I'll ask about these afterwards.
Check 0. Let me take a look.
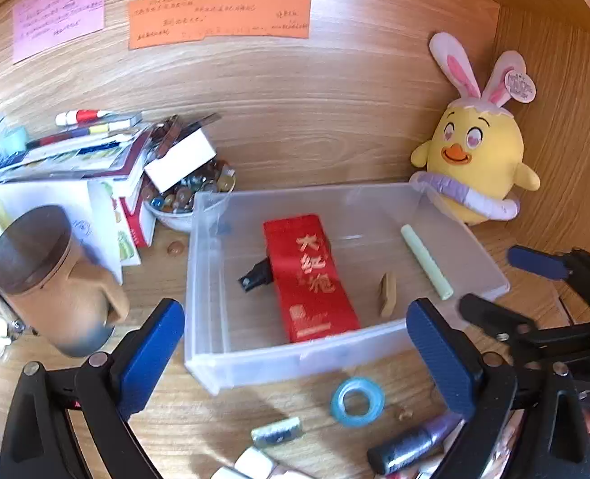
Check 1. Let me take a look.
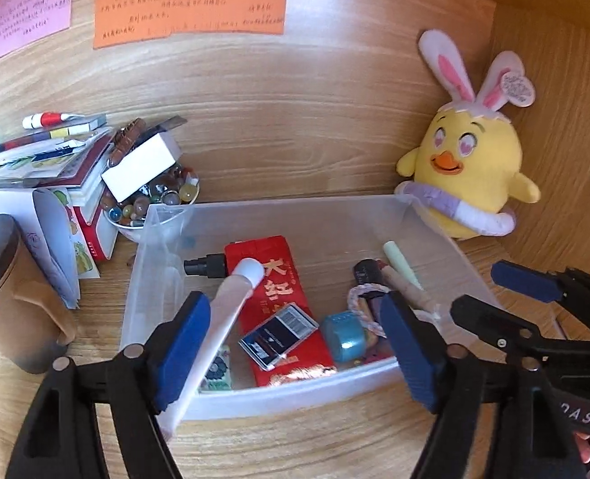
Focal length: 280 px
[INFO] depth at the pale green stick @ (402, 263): 275 millimeters
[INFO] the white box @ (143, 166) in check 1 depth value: 222 millimeters
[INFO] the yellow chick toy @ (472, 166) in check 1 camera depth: 257 millimeters
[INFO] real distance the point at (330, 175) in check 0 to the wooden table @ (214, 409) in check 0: 339 millimeters
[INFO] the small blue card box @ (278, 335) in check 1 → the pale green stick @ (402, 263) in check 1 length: 162 millimeters
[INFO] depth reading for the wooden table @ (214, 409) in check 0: 179 millimeters
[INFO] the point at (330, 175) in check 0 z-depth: 402 millimeters
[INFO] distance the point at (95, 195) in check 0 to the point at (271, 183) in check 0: 244 millimeters
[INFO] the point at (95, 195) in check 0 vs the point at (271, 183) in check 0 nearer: the point at (95, 195) in check 0
